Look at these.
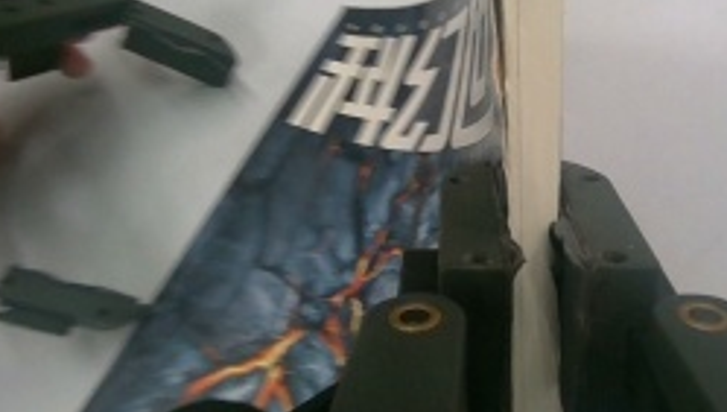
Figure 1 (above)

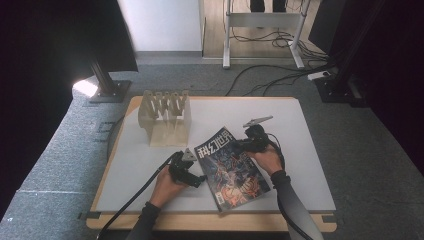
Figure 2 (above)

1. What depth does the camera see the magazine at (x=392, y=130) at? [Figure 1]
22 centimeters
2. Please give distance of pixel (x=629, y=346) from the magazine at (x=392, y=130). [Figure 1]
16 centimeters
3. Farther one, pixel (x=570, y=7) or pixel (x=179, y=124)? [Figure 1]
pixel (x=179, y=124)
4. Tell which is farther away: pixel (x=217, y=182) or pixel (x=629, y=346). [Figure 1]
pixel (x=217, y=182)
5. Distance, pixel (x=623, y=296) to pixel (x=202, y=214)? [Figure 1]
19 centimeters
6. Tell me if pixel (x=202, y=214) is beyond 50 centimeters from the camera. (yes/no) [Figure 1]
no
